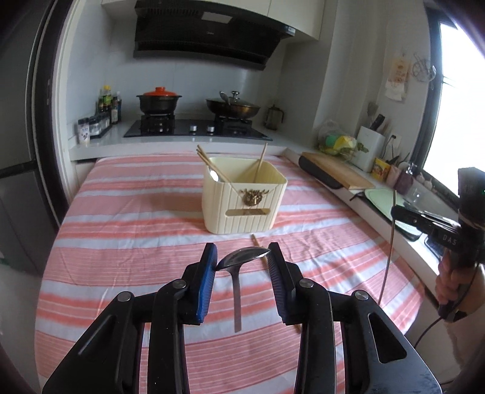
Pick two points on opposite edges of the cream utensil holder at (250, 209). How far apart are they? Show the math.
Physical size ≈ 17.8 cm
Edge pixels: (242, 232), (246, 158)
Size in pixels = √((246 − 242)² + (232 − 158)²) = 74 px
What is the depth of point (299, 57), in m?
0.969
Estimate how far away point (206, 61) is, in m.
0.982
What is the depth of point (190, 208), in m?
0.446
